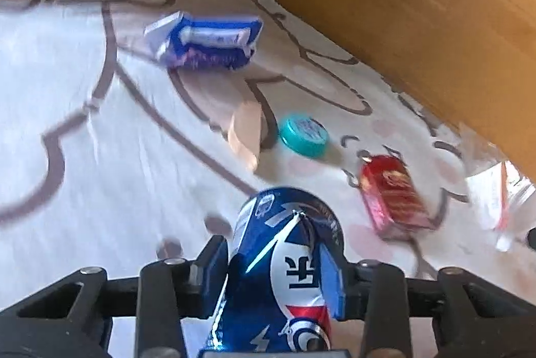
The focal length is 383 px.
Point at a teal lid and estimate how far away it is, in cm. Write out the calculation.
Position in the image: (305, 134)
Opposite edges: (279, 124), (327, 146)
Size in pixels = sqrt((327 - 279)^2 + (146 - 124)^2) = 53 px
Actual size: about 5.1 cm
Distance from the camera = focal length * actual size / size in pixels = 383 * 5.1 / 53 = 36.9 cm
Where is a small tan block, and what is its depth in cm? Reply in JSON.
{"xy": [245, 135], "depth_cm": 32.7}
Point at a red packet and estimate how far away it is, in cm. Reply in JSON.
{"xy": [394, 202], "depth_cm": 32.9}
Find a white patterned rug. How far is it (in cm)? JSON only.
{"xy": [17, 100], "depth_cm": 24.8}
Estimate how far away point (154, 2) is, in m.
0.48
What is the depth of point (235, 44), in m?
0.40
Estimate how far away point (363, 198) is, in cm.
35.4
